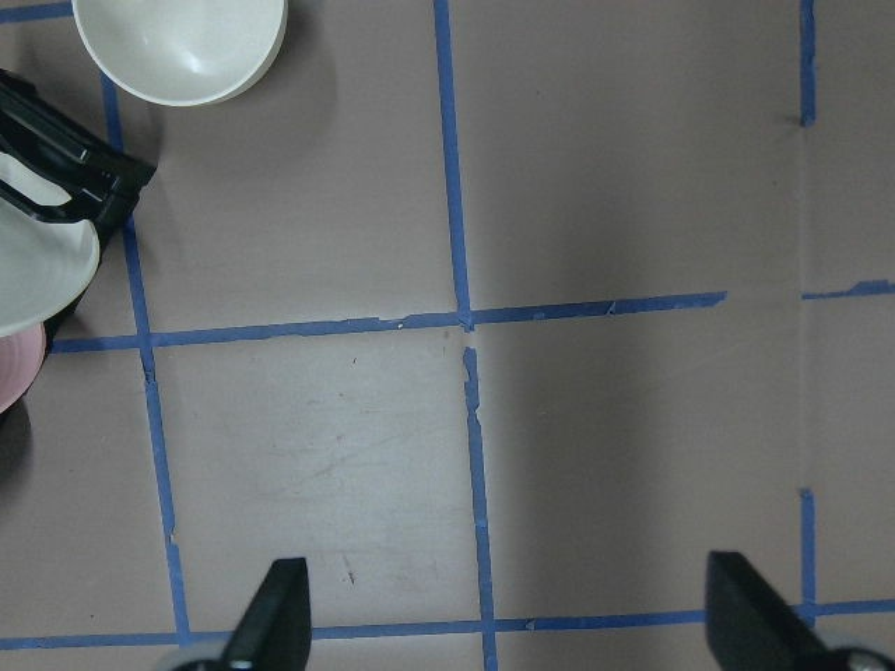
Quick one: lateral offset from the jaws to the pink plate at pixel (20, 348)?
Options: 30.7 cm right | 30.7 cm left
30.7 cm left

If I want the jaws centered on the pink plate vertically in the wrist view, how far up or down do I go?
1.8 cm up

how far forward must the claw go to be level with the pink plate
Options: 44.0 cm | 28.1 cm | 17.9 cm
28.1 cm

